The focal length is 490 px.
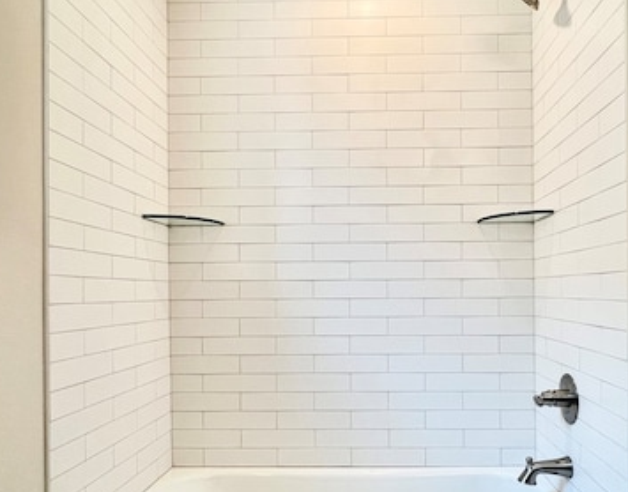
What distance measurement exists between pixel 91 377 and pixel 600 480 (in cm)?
155

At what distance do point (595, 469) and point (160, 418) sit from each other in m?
1.57

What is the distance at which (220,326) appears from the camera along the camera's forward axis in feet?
6.83

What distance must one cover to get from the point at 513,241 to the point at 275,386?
3.77ft

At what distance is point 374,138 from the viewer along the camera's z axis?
6.78 feet

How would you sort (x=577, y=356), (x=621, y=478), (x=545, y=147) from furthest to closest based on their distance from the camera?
(x=545, y=147) → (x=577, y=356) → (x=621, y=478)

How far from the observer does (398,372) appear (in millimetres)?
1966

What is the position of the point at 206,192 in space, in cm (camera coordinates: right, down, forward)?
(-44, -21, 214)

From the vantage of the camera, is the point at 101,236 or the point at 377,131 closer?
the point at 101,236

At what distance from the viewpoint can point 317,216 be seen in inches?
81.5

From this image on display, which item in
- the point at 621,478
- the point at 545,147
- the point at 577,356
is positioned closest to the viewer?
the point at 621,478

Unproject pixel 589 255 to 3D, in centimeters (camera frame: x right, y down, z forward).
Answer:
(84, 3, 143)

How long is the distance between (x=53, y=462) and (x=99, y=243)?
657 millimetres

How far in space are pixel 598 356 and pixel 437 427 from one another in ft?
2.56

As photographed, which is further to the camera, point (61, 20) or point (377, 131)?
point (377, 131)

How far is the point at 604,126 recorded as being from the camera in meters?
1.37

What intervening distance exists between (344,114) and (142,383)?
4.31 ft

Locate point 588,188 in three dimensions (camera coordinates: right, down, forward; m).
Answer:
(0.84, -0.17, 1.46)

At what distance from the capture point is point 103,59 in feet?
5.66

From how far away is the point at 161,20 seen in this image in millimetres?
2176

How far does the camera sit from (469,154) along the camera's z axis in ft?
6.60

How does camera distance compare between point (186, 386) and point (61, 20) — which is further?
point (186, 386)

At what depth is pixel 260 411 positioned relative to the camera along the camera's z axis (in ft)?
6.64
